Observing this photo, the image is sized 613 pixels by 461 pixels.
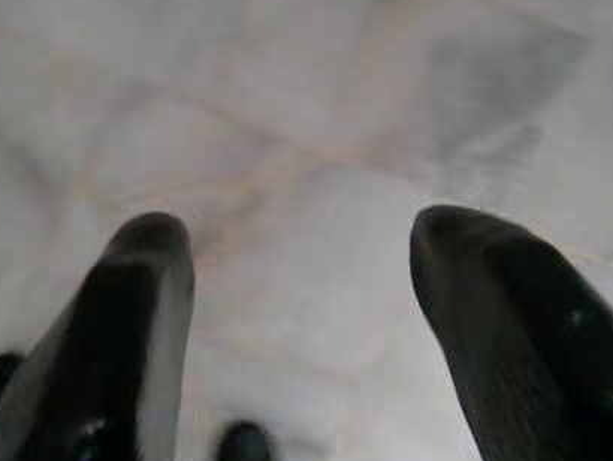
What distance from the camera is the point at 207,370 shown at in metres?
0.65

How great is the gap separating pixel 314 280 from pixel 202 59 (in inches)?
12.35

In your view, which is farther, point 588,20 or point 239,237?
point 588,20

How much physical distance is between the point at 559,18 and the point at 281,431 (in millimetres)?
614

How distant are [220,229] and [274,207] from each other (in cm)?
6.6

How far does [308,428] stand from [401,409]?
97 millimetres

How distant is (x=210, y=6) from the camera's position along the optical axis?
30.02 inches

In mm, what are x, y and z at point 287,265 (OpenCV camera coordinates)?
(-22, 39, 670)

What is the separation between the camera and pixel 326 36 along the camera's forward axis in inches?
29.98

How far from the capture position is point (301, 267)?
671mm

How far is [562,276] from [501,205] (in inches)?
25.76

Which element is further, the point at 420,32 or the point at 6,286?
the point at 420,32

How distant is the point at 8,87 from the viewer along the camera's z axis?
0.73 metres

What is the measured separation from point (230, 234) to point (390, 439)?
269mm

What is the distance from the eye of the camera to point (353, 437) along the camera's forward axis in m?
0.64

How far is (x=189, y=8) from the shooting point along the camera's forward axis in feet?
2.50

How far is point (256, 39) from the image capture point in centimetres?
75.5

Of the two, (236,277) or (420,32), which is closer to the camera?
(236,277)

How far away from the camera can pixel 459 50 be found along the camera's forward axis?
30.21 inches

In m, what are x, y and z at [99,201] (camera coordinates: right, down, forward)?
(-0.241, -0.033, 0.681)

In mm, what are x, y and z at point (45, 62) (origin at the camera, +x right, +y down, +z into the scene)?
(-338, -217, 741)
